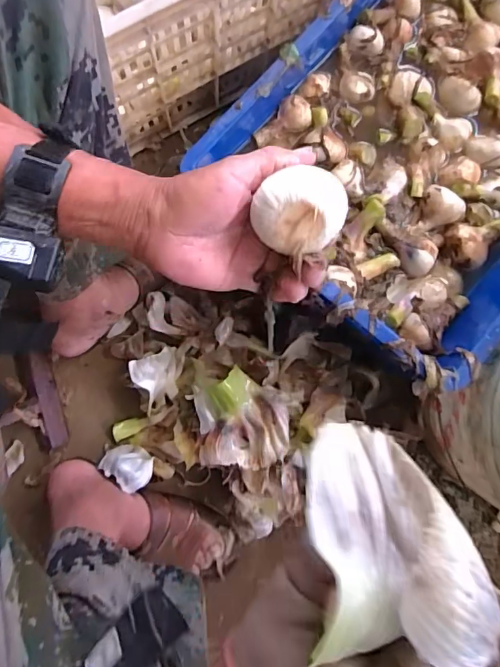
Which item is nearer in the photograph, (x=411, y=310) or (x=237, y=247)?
(x=237, y=247)

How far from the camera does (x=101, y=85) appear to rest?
15.20 inches

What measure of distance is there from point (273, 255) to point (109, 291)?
300 millimetres

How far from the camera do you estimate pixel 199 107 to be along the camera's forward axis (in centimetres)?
66.3

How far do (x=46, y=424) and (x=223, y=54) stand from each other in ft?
1.79

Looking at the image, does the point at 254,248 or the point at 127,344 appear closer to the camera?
the point at 254,248

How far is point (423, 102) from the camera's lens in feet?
1.80

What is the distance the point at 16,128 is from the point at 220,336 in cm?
38.3

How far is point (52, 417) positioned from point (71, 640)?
0.30 m

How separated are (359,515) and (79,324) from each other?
451 millimetres

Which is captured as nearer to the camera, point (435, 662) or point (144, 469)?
point (435, 662)

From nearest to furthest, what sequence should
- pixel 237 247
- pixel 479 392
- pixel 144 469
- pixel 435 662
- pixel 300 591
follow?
pixel 435 662
pixel 300 591
pixel 237 247
pixel 479 392
pixel 144 469

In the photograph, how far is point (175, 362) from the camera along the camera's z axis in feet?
2.10

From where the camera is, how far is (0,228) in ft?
0.93

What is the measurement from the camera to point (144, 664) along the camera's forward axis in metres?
0.28

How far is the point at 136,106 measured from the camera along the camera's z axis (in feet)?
1.88

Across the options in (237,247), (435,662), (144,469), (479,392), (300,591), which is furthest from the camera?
(144,469)

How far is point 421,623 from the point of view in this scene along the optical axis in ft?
0.62

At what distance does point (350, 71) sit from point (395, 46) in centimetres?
6.6

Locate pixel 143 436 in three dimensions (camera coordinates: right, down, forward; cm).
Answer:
(-15.0, 12.9, 67.3)

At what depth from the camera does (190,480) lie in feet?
2.19

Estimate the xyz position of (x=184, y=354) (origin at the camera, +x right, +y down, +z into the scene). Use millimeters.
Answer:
(-92, 17, 644)

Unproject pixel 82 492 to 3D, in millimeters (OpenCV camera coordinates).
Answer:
(-200, 175, 584)
